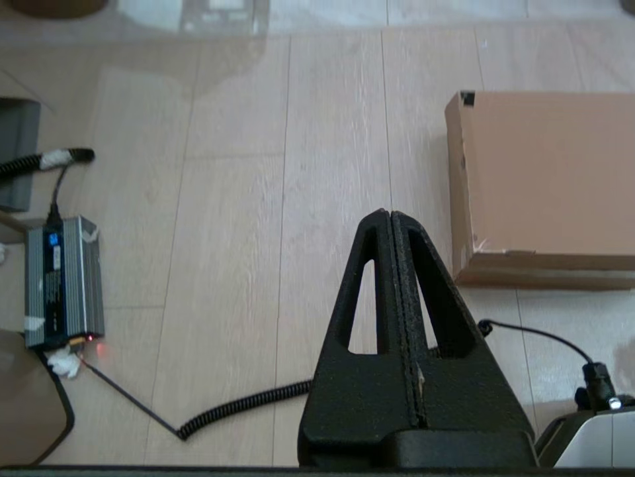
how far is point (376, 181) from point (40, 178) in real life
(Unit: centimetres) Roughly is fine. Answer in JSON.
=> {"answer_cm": 67}
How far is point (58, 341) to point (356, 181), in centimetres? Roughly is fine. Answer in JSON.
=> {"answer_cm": 58}
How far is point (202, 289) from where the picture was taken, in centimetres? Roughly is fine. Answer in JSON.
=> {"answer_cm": 78}
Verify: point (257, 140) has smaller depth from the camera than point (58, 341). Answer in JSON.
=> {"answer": false}
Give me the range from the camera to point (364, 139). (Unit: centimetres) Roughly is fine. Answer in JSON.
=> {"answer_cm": 85}
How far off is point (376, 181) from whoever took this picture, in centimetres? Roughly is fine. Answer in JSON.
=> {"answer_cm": 82}
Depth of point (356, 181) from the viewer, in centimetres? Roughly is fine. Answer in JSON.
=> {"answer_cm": 82}
